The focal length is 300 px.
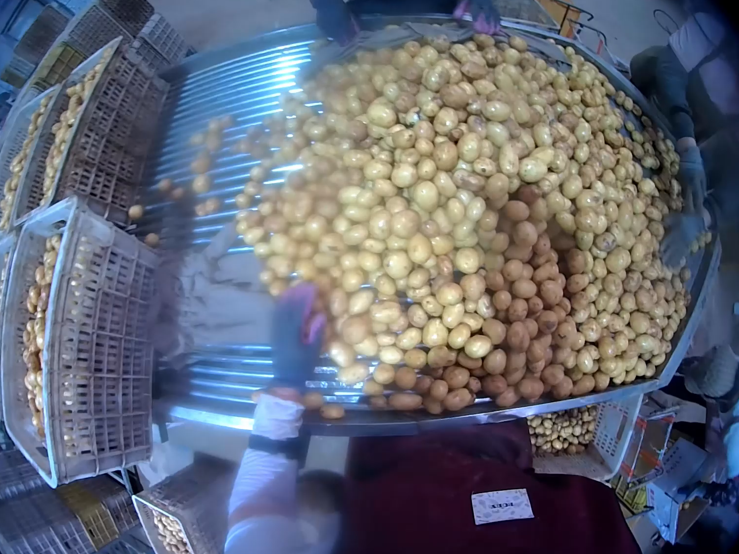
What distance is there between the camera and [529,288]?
18.41 inches

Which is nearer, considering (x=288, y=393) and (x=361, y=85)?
(x=288, y=393)

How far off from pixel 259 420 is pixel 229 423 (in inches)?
6.00

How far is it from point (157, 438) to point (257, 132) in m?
0.85

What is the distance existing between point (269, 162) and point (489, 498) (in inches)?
25.89

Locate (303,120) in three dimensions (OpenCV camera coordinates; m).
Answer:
(-0.138, -0.337, 0.574)

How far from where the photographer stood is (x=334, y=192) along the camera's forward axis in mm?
510

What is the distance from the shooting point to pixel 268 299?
0.52 meters

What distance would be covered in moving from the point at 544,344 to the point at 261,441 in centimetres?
49.7

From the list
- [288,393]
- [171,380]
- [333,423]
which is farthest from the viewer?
[171,380]

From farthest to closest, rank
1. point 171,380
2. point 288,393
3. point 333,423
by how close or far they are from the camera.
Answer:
point 171,380 → point 333,423 → point 288,393

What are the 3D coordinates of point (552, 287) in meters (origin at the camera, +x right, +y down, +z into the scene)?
(0.323, 0.016, 0.461)

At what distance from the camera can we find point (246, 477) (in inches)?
12.90

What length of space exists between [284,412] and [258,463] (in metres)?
0.09

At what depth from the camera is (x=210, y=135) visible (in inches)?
22.88

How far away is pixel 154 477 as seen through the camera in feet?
4.43

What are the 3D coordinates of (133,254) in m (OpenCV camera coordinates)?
(-0.476, -0.048, 0.472)

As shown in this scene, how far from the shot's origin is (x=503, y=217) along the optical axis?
474 millimetres

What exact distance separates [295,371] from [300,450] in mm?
127

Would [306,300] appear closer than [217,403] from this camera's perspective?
Yes

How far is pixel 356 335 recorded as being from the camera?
0.48 metres

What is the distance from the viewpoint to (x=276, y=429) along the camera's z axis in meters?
0.38

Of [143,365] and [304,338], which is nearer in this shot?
[304,338]
